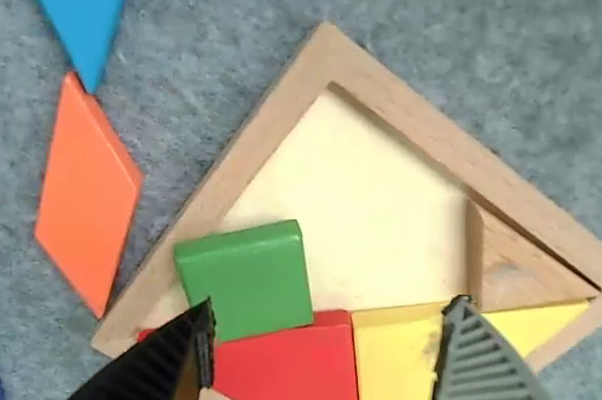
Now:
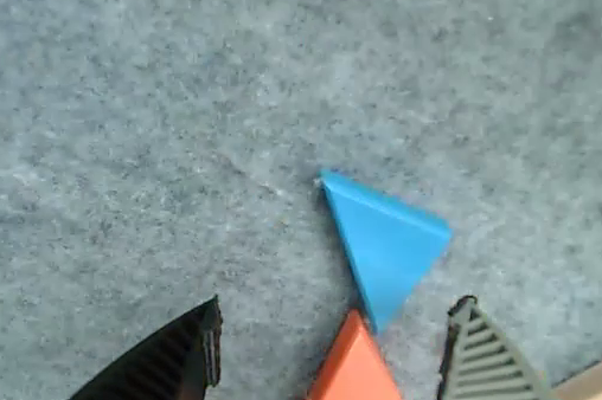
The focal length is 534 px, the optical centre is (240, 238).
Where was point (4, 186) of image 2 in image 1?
out of view
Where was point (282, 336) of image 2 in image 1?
[13, 109]
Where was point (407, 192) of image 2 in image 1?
out of view
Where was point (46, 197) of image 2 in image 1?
out of view
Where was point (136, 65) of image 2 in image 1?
out of view
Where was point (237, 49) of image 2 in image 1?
out of view
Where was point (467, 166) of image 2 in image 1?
out of view
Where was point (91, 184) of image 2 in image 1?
out of view
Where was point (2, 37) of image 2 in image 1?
out of view
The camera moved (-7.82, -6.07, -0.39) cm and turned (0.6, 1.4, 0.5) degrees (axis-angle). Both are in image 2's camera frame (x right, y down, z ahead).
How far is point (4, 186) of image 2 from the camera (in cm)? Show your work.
Same point in image 1: out of view, so can't triangulate
Estimated depth ≈ 13.3 cm
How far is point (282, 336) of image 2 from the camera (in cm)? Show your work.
Same point in image 1: (13, 109)
Lens distortion: small
Corrected for the turn = (13, 109) rotated by (-0.6, -1.4, -0.5) degrees = (-3, 116)
Shift in x = -3 − 282 = -285 px
Pixels from centre = -3 − 240 = -243 px
Depth = (focal length × move right − pixels from centre × move ahead) ÷ shift = (534 × (-7.82) − (-243) × (-0.39)) ÷ (-285) = (-4175.88 − 94.77) ÷ (-285) = -4270.65 ÷ (-285) = 15.0 cm
